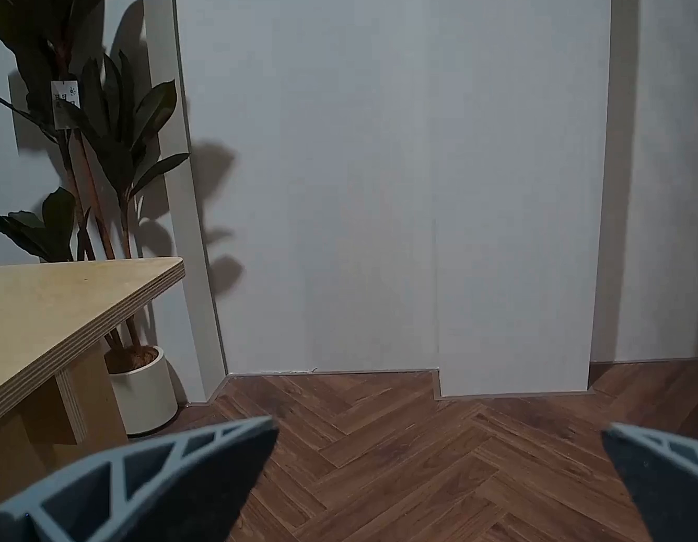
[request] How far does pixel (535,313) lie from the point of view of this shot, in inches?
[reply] around 59.8 in
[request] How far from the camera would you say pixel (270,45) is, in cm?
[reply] around 159.4 cm
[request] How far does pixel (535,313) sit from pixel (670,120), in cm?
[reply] around 77.2 cm
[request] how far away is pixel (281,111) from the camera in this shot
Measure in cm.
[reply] around 164.7 cm
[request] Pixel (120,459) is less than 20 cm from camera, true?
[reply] yes
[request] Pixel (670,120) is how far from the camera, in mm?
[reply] around 1460 mm
